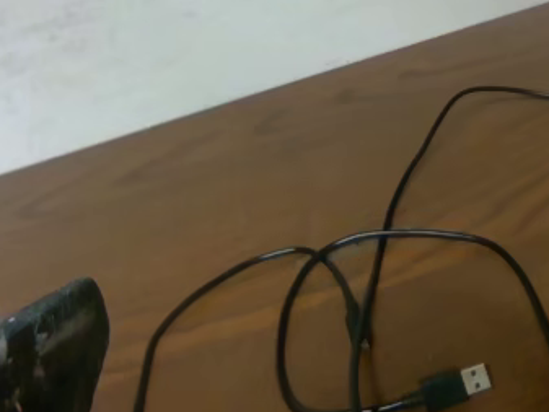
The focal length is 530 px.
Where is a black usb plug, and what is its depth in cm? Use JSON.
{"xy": [447, 388], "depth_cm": 25.5}
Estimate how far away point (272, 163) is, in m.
0.478
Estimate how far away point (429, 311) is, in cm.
30.5
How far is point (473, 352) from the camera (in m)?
0.276
